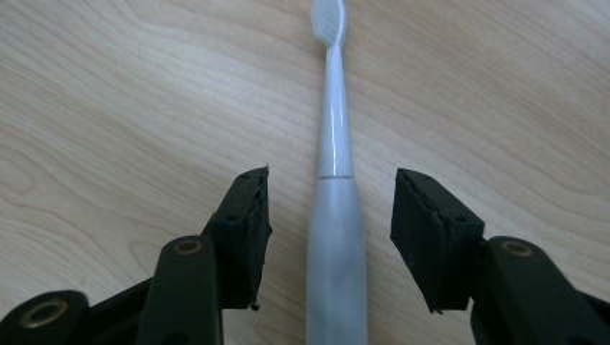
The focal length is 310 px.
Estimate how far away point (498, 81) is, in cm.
14.8
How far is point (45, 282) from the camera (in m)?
0.139
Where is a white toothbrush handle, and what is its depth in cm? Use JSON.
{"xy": [335, 247], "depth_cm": 10.0}
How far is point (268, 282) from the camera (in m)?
0.140
